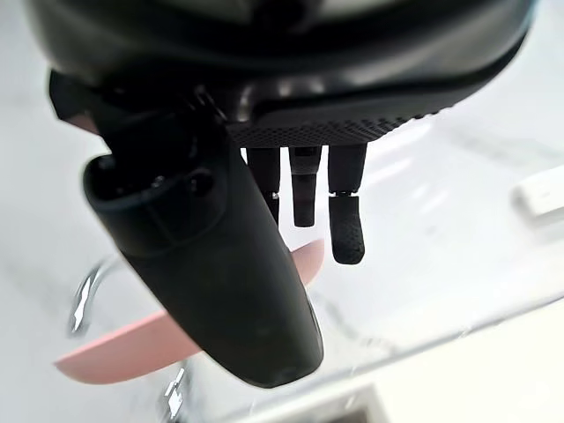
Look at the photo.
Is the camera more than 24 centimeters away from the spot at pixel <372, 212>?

yes

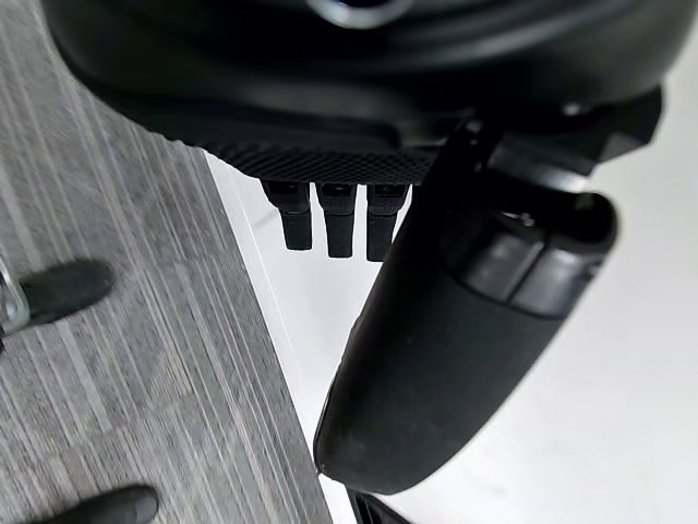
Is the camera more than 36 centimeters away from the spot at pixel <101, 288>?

yes

